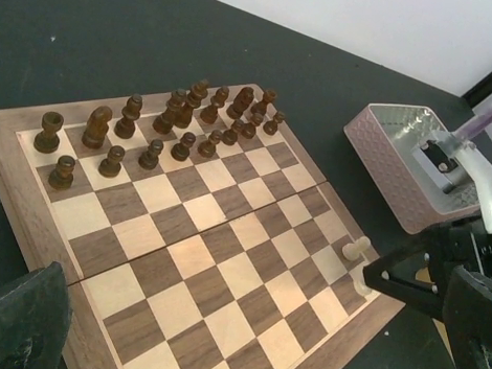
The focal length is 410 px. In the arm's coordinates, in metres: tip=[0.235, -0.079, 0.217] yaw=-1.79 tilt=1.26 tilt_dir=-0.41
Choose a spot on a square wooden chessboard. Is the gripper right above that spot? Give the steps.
Square wooden chessboard: pixel (210, 278)
Where the gripper would land: below the picture
Gap right in the picture ≈ 0.066 m
Gap up in the picture ≈ 0.100 m
Picture right, in the arm's axes = (cos(yaw), sin(yaw)) = (cos(-1.79), sin(-1.79)) = (-0.217, -0.976)
Picture up, in the arm's axes = (-sin(yaw), cos(yaw)) = (0.976, -0.217)
Move = gap right * picture right + gap up * picture up = 0.066 * (-0.217, -0.976) + 0.100 * (0.976, -0.217) = (0.083, -0.086) m
Target = tip + move = (0.235, -0.079) + (0.083, -0.086) = (0.318, -0.165) m
Distance to move = sqrt(0.083^2 + (-0.086)^2) = 0.120 m
Lined up (within 0.02 m)? 0.120 >= 0.02, so no
